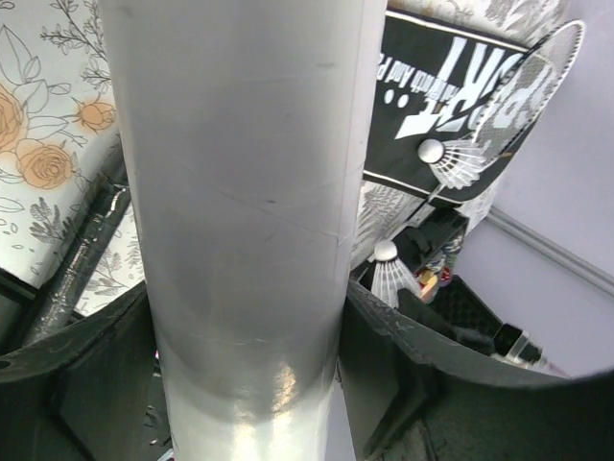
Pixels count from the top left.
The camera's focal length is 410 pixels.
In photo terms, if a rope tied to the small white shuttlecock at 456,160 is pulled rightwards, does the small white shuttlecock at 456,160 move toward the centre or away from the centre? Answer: away from the centre
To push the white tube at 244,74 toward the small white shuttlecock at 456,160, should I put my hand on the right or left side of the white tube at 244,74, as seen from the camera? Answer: left
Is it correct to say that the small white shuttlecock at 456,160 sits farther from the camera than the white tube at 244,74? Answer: yes
